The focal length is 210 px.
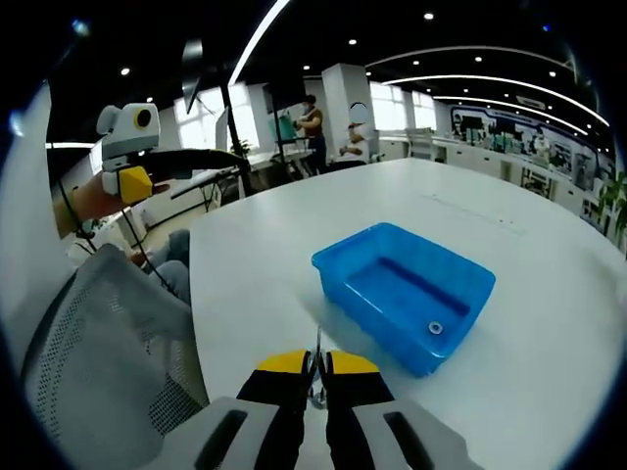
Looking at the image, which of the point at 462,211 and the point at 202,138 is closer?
the point at 462,211

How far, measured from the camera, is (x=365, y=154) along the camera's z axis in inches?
79.62

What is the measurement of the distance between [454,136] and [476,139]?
0.698m

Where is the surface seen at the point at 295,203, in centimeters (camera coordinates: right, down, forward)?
(-5.6, -12.5, 54.3)

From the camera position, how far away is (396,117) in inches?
170.28

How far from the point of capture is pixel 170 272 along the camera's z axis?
25.51 inches

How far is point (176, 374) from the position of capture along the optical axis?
0.156 meters

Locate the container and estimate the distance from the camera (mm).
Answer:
(408,284), 232 mm

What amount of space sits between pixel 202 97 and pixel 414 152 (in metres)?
4.001

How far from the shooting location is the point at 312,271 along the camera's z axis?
286 mm

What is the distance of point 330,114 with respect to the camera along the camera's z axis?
349.4 cm

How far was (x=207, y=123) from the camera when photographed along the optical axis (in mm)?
3112

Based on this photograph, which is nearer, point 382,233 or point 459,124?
point 382,233

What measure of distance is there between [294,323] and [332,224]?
235 millimetres

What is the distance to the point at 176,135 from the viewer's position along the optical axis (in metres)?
2.907

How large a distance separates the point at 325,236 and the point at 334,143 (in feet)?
13.398

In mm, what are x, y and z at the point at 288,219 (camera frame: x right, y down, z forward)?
(-62, -67, 455)

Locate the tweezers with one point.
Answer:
(318,352)

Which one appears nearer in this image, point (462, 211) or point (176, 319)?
point (176, 319)
